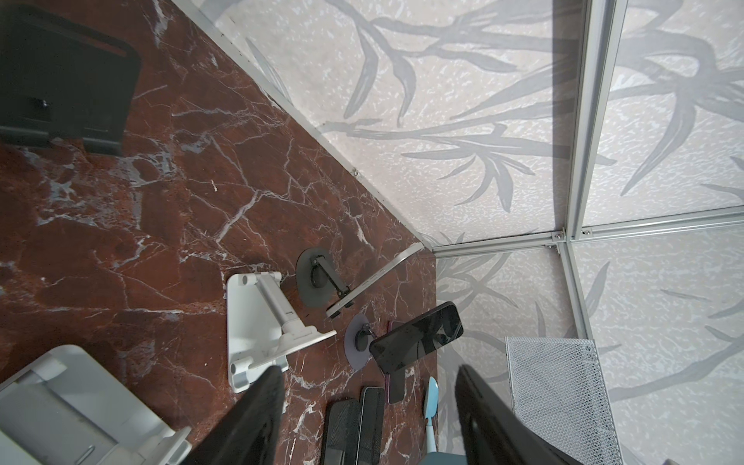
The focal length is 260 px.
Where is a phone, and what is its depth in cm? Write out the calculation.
Pixel: (432, 330)
Endpoints: (376, 361), (458, 316)
Size in pixels = sqrt((458 - 376)^2 + (361 - 316)^2) = 94 px
Physical size ≈ 14.5 cm
Distance = focal length * physical size / size in pixels = 260 * 14.5 / 94 = 40.1 cm
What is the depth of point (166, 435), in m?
0.205
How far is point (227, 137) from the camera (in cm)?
30.6
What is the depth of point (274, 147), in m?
0.362
